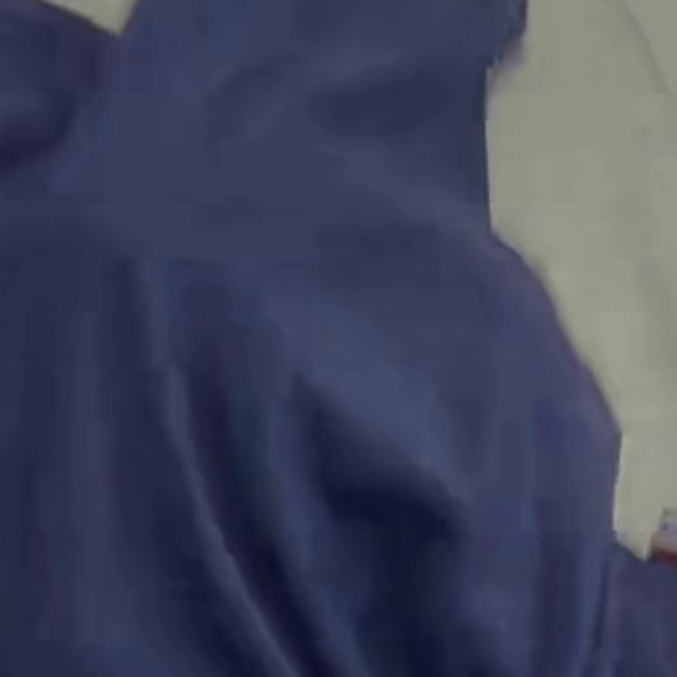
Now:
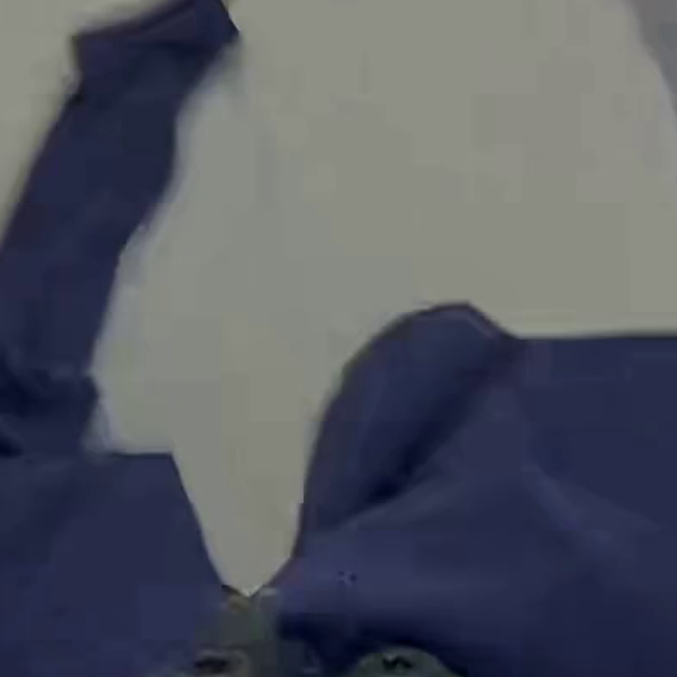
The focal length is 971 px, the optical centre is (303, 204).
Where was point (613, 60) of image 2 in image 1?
out of view
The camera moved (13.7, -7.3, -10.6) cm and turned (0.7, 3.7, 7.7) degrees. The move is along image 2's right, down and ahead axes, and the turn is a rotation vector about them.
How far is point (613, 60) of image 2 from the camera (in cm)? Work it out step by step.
Match in image 1: out of view, so can't triangulate
Depth: about 57.9 cm
